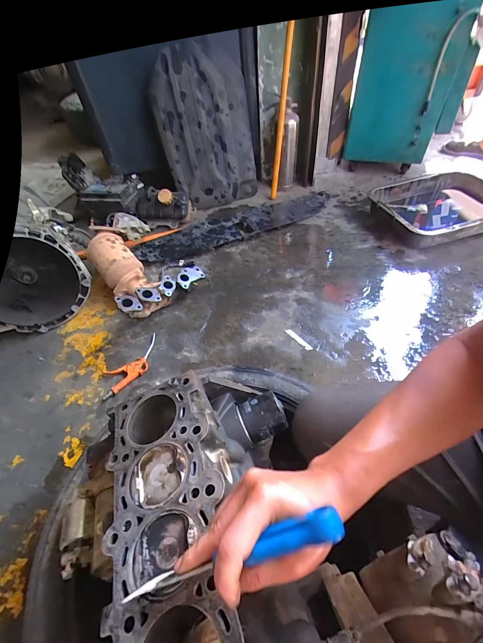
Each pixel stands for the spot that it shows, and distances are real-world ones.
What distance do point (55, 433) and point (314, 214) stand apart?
1301mm

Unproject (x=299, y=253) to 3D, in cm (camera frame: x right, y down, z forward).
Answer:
(23.6, -27.8, 120.8)

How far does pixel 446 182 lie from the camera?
1386 mm

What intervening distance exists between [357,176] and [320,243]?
0.627 meters

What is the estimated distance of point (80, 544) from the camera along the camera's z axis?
443mm

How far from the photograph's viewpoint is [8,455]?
76.7 centimetres

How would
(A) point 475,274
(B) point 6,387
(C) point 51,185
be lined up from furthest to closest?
1. (C) point 51,185
2. (A) point 475,274
3. (B) point 6,387

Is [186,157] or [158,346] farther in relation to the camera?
[186,157]

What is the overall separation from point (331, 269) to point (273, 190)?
2.255 ft

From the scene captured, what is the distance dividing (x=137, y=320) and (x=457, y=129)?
7.985 ft

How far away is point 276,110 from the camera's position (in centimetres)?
133.8

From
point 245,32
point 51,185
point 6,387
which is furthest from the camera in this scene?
point 51,185

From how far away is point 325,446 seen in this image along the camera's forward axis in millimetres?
449

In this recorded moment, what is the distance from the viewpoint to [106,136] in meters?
1.361

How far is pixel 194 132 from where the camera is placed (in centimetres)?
128.2

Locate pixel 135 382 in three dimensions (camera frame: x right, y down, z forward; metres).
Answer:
(-0.311, 0.178, 0.868)

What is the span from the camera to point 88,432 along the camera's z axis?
2.559ft

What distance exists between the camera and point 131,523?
32.7 cm

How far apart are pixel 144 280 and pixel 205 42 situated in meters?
0.960

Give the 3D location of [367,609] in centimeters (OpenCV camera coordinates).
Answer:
(13.9, 31.9, 32.9)

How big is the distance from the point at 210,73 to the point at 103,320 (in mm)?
1023

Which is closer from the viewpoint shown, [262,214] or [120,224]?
[120,224]
